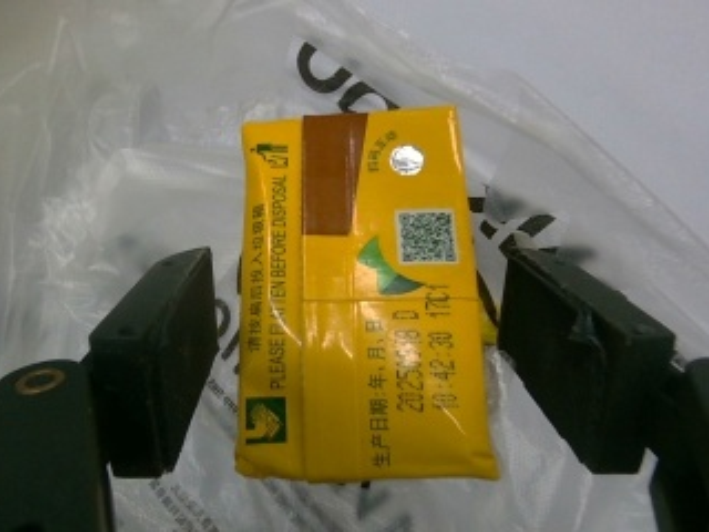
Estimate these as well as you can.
- What distance separates the yellow drink carton located at <362, 293> from the point at <632, 98>? Tell me briefly.
- Roughly 191 mm in a straight line.
- Depth ordering question: the point at <34, 105> in front of the point at <694, 468> relative to the camera?
- nope
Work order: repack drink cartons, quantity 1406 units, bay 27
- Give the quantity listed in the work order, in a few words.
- 1406 units
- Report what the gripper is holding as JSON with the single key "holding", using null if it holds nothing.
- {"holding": null}
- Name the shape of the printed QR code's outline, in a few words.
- square
- From the camera, how far is the yellow drink carton located at <362, 293>? Tell me briefly.
- Maybe 77 mm.
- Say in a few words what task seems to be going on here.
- picking up a yellow carton
